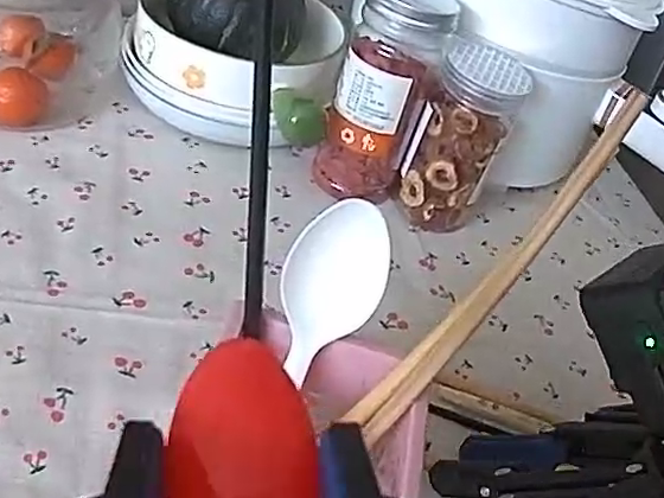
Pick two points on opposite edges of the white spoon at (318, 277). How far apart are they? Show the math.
Real span ≈ 3.7 cm
Edge pixels: (291, 250), (364, 324)
Span in pixels = √((364 − 291)² + (324 − 250)²) = 104 px
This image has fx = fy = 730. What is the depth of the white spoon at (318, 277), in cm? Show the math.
Depth = focal length × real span / span in pixels = 730 × 3.7 / 104 = 26.0 cm
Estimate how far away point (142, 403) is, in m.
0.340
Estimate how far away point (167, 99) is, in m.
0.476
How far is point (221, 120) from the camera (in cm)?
47.2
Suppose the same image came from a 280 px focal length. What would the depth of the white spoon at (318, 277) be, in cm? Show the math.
Depth = focal length × real span / span in pixels = 280 × 3.7 / 104 = 10.0 cm
